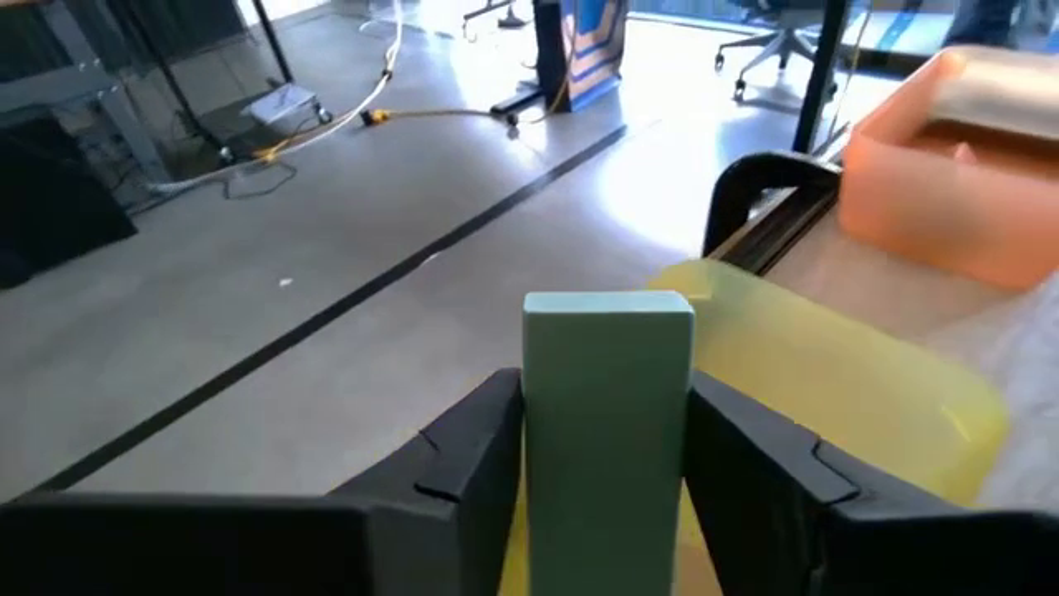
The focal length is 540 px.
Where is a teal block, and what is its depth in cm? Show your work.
Pixel: (604, 338)
Edges: (527, 443), (680, 443)
Size in pixels = 680 − 527 = 153 px
Real size ≈ 2.7 cm
Distance from the camera = focal length × real size / size in pixels = 540 × 2.7 / 153 = 9.5 cm
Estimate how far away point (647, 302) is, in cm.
9.3
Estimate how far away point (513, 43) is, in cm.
330.8
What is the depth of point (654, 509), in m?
0.099
